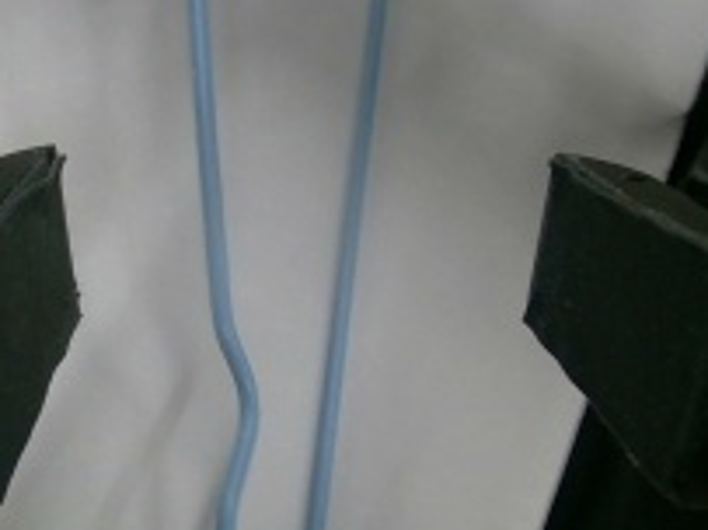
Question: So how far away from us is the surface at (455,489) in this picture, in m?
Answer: 0.21 meters.

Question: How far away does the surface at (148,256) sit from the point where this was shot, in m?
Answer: 0.18 meters.

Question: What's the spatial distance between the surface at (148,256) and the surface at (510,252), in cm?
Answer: 12 centimeters.

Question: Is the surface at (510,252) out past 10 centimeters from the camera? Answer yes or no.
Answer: Yes.

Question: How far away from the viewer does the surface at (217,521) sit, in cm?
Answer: 17 centimeters.

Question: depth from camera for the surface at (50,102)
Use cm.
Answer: 18 centimeters.

